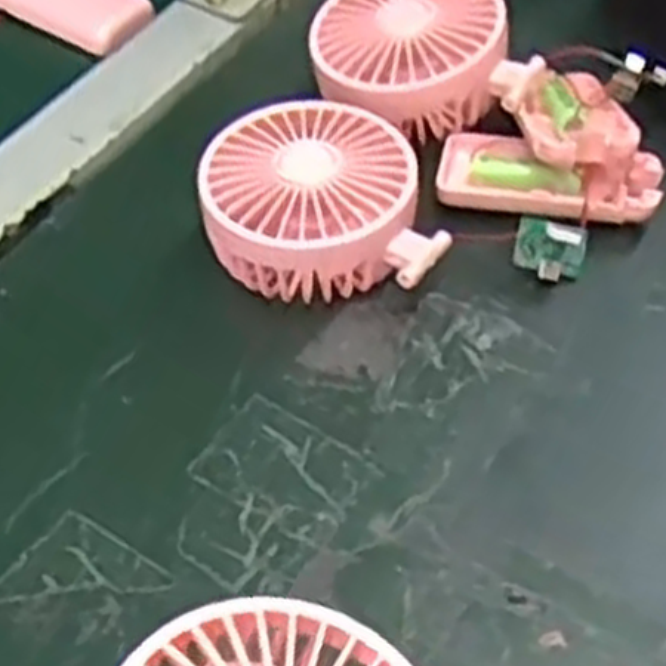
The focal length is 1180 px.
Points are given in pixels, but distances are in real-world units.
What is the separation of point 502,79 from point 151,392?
0.207m

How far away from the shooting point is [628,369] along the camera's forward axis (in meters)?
0.464

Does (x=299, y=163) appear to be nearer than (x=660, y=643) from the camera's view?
No

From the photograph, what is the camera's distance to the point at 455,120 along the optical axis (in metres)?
0.548

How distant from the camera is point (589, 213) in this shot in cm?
50.8

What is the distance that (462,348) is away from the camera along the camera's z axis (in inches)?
18.71

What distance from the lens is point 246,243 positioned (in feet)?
1.541

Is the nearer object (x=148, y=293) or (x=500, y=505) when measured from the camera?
(x=500, y=505)

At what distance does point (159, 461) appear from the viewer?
0.443 m

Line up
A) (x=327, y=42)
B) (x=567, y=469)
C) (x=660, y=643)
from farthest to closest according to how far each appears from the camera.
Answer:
(x=327, y=42) > (x=567, y=469) > (x=660, y=643)

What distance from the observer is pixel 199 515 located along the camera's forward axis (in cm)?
42.7

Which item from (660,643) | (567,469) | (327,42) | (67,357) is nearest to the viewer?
(660,643)

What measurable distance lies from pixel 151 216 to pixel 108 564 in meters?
0.181

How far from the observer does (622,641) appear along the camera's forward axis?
389 mm

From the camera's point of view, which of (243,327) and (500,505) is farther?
(243,327)

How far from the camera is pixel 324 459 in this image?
442mm

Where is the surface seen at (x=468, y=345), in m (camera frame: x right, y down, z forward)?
(0.054, 0.005, 0.476)

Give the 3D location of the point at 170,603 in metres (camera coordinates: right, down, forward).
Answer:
(-0.056, 0.094, 0.403)

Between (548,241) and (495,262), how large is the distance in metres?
0.023

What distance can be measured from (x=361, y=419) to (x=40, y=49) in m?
0.290

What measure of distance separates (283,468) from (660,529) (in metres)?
0.139

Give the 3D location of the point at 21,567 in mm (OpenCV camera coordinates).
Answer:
(-111, 83, 413)

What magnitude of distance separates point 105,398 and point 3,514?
6.3 cm
